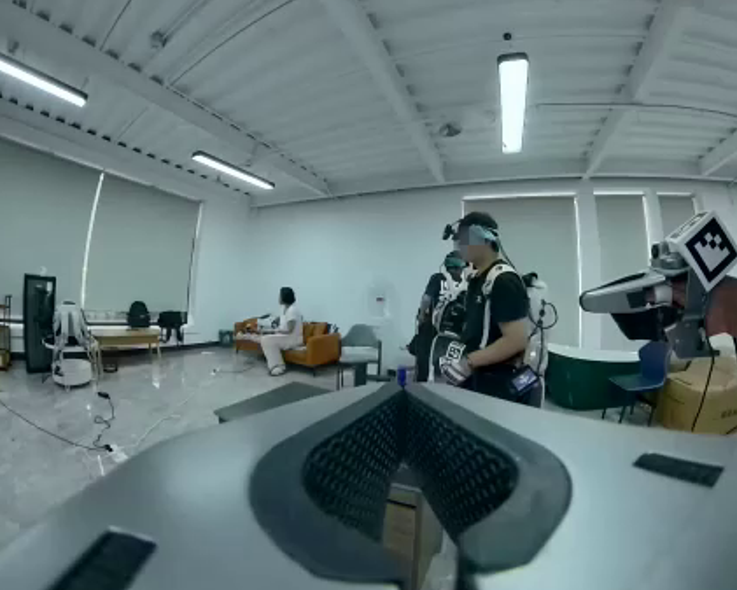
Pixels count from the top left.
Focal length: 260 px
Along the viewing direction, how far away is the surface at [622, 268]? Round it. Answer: 258 cm.
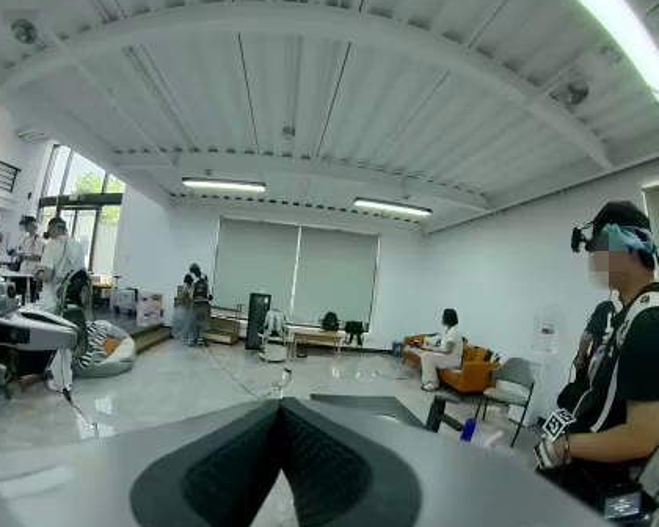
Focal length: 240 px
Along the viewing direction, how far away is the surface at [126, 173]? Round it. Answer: 286 cm.
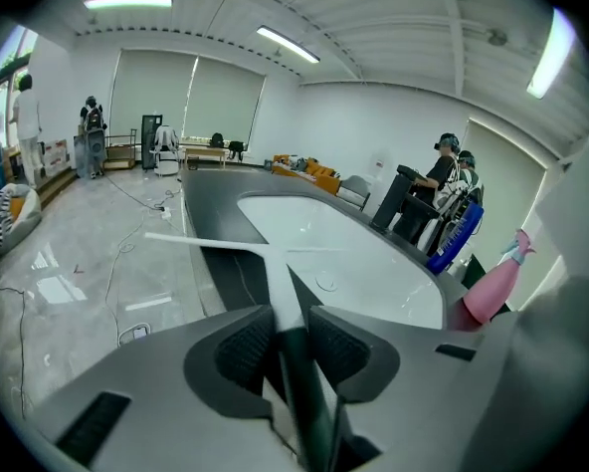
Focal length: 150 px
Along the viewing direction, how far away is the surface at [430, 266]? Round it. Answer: 30 cm.
